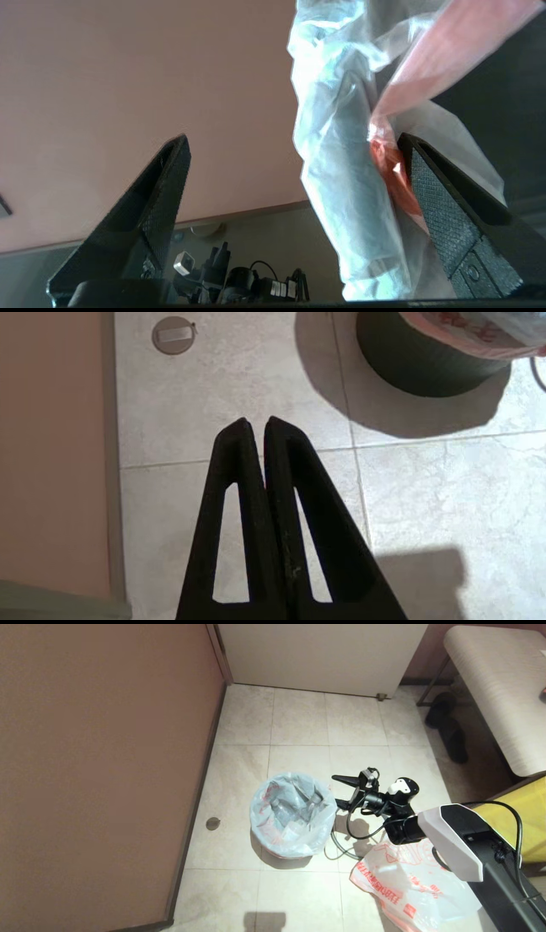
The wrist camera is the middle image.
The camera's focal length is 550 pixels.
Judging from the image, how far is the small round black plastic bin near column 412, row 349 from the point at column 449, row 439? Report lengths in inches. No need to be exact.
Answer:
5
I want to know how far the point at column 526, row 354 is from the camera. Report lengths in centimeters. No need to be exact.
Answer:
56
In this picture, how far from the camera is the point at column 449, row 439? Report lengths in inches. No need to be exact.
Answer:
29
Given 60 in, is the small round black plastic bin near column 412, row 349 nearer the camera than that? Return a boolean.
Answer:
true
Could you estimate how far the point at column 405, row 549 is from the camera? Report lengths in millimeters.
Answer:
688
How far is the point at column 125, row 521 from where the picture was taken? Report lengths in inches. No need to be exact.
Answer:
26
